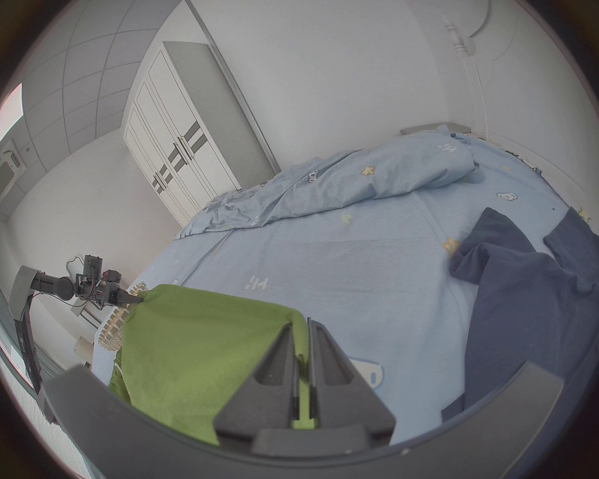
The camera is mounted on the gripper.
Q1. Range to the point at (354, 120)? Round it. Reply in plain English.
A1. I'd say 40 inches.

Q2. Range to the point at (186, 133)? Round it. Reply in plain English.
A2. I'd say 39 inches.

Q3. Range to the point at (281, 139)? Round it. Reply in plain English.
A3. I'd say 52 inches.

Q4. Range to the point at (418, 117)? Round it. Reply in plain English.
A4. I'd say 32 inches.

Q5. Range to the point at (276, 102)? Round it. Reply in plain English.
A5. I'd say 44 inches.

Q6. Range to the point at (245, 188)? Round it. Reply in plain English.
A6. I'd say 49 inches.

